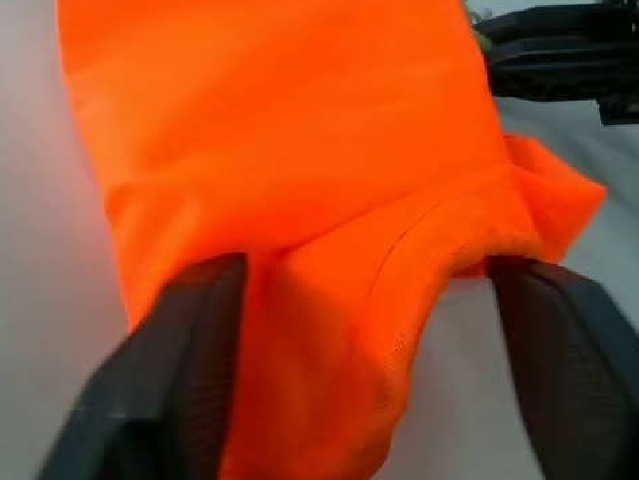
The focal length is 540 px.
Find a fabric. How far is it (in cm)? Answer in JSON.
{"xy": [360, 181], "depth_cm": 10.6}
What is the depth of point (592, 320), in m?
0.071
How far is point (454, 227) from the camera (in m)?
0.094
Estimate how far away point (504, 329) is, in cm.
9.3
